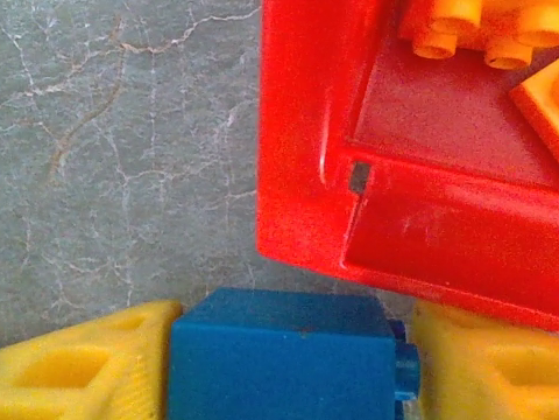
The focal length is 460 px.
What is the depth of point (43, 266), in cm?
11.3
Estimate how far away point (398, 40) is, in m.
0.11
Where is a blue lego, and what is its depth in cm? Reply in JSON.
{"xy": [270, 363], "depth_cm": 7.5}
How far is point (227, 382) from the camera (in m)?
0.07
